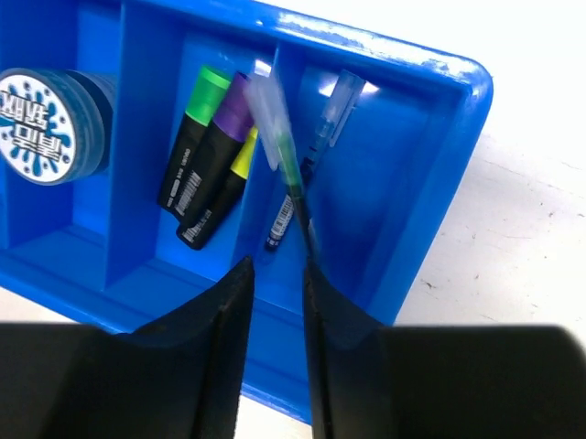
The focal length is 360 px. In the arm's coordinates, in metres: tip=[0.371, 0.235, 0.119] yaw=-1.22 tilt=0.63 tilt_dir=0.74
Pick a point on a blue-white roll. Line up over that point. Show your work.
Blue-white roll: at (56, 112)
Going straight down, the gripper lands at: (324, 205)
Error right in the picture ≈ -0.132 m
Error up in the picture ≈ 0.060 m
Picture right, in the arm's axes = (cos(yaw), sin(yaw)) = (cos(-1.22), sin(-1.22)) = (0.344, -0.939)
Picture up, in the arm's axes = (-sin(yaw), cos(yaw)) = (0.939, 0.344)
Move = error right * picture right + error up * picture up = -0.132 * (0.344, -0.939) + 0.060 * (0.939, 0.344) = (0.011, 0.145) m
Target = tip + move = (0.371, 0.235) + (0.011, 0.145) = (0.382, 0.380) m
Distance to move = sqrt(0.011^2 + 0.145^2) = 0.145 m
Lined up already (within 0.02 m)? 0.145 >= 0.02, so no
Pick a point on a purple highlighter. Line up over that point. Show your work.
Purple highlighter: at (226, 133)
Going straight down, the gripper lands at: (324, 205)
Error right in the picture ≈ -0.054 m
Error up in the picture ≈ 0.047 m
Picture right, in the arm's axes = (cos(yaw), sin(yaw)) = (cos(-1.22), sin(-1.22)) = (0.344, -0.939)
Picture up, in the arm's axes = (-sin(yaw), cos(yaw)) = (0.939, 0.344)
Move = error right * picture right + error up * picture up = -0.054 * (0.344, -0.939) + 0.047 * (0.939, 0.344) = (0.026, 0.067) m
Target = tip + move = (0.371, 0.235) + (0.026, 0.067) = (0.397, 0.302) m
Distance to move = sqrt(0.026^2 + 0.067^2) = 0.072 m
Lined up already (within 0.02 m)? 0.072 >= 0.02, so no
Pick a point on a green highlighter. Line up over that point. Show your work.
Green highlighter: at (212, 82)
Going straight down, the gripper lands at: (324, 205)
Error right in the picture ≈ -0.067 m
Error up in the picture ≈ 0.077 m
Picture right, in the arm's axes = (cos(yaw), sin(yaw)) = (cos(-1.22), sin(-1.22)) = (0.344, -0.939)
Picture up, in the arm's axes = (-sin(yaw), cos(yaw)) = (0.939, 0.344)
Move = error right * picture right + error up * picture up = -0.067 * (0.344, -0.939) + 0.077 * (0.939, 0.344) = (0.049, 0.089) m
Target = tip + move = (0.371, 0.235) + (0.049, 0.089) = (0.420, 0.324) m
Distance to move = sqrt(0.049^2 + 0.089^2) = 0.102 m
Lined up already (within 0.02 m)? 0.102 >= 0.02, so no
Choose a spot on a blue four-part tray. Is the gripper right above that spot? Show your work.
Blue four-part tray: at (92, 251)
Going straight down, the gripper lands at: (324, 205)
Error right in the picture ≈ -0.178 m
Error up in the picture ≈ -0.045 m
Picture right, in the arm's axes = (cos(yaw), sin(yaw)) = (cos(-1.22), sin(-1.22)) = (0.344, -0.939)
Picture up, in the arm's axes = (-sin(yaw), cos(yaw)) = (0.939, 0.344)
Move = error right * picture right + error up * picture up = -0.178 * (0.344, -0.939) + (-0.045) * (0.939, 0.344) = (-0.103, 0.152) m
Target = tip + move = (0.371, 0.235) + (-0.103, 0.152) = (0.268, 0.387) m
Distance to move = sqrt((-0.103)^2 + 0.152^2) = 0.184 m
Lined up (within 0.02 m)? 0.184 >= 0.02, so no
